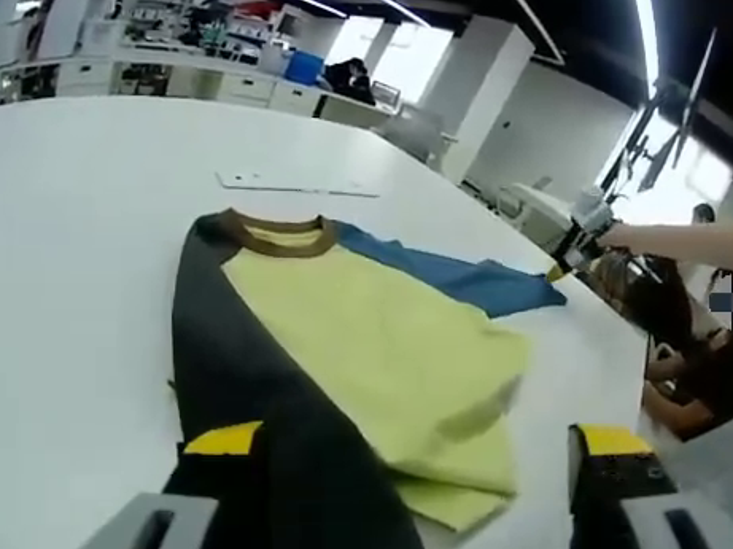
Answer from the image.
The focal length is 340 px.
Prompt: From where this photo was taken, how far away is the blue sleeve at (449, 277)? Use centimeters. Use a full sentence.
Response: In camera coordinates, the blue sleeve at (449, 277) has a depth of 42.6 centimeters.

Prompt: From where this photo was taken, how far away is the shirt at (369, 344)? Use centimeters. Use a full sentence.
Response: In camera coordinates, the shirt at (369, 344) has a depth of 26.9 centimeters.

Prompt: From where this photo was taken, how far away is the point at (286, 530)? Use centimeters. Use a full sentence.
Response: In camera coordinates, the point at (286, 530) has a depth of 12.1 centimeters.

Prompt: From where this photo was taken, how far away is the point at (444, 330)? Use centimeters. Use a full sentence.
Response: In camera coordinates, the point at (444, 330) has a depth of 32.4 centimeters.

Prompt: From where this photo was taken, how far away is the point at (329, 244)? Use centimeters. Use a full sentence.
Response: In camera coordinates, the point at (329, 244) has a depth of 38.0 centimeters.

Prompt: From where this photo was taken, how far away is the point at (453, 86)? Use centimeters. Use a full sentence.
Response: In camera coordinates, the point at (453, 86) has a depth of 395.0 centimeters.

